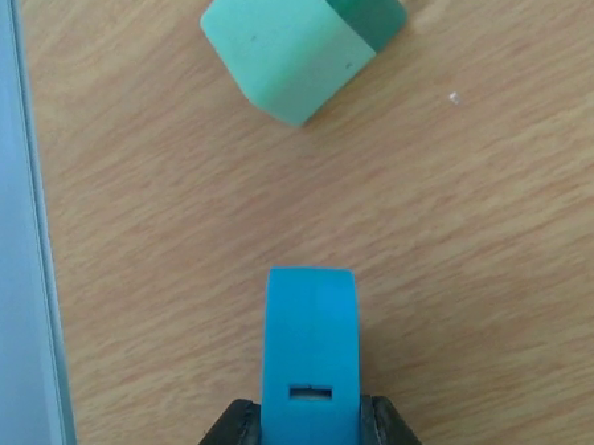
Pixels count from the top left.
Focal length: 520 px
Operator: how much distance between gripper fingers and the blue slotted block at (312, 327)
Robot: 2.0 centimeters
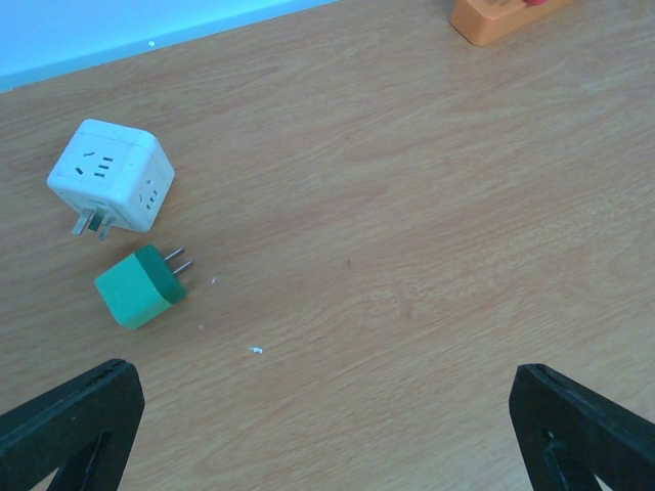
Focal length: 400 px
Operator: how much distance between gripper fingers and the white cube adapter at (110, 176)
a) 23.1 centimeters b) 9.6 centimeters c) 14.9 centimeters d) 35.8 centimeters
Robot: a) 23.1 centimeters
